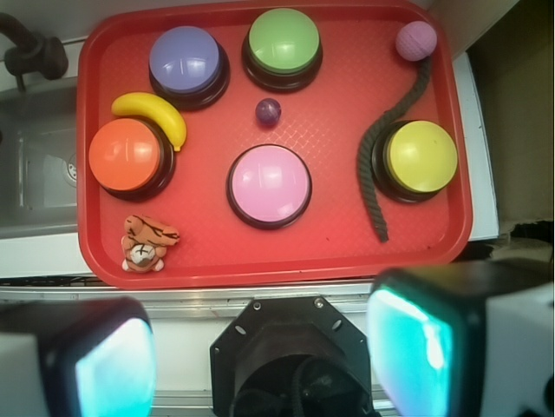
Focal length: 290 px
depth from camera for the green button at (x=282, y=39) 27.8 centimeters.
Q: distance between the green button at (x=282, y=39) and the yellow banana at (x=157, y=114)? 14.6 centimeters.
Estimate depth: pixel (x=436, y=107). 31.1 centimeters.
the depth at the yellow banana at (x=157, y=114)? 28.7 centimeters.
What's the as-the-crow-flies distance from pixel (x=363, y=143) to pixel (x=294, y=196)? 9.8 centimeters.
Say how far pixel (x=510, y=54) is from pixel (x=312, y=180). 25.7 centimeters.
